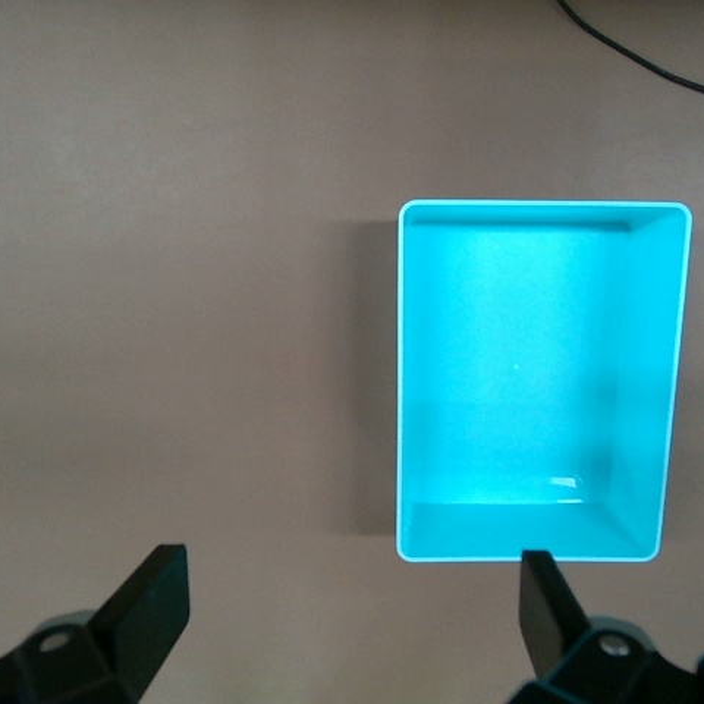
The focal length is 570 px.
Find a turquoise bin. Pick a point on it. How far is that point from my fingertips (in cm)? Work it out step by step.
Where the fingertips would meet: at (359, 560), depth ≈ 16.4 cm
Turquoise bin: at (541, 307), depth ≈ 57.4 cm
Ahead = object depth − fingertip depth = 57.4 − 16.4 = 41.0 cm
Right of the fingertips ≈ 15.8 cm
Down from the fingertips ≈ -10.7 cm
Total distance = √(ahead² + right² + down²) = √(41.0² + 15.8² + (-10.7)²) = 45.2 cm
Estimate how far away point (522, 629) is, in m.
0.145
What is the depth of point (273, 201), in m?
0.556
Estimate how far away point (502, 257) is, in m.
0.565
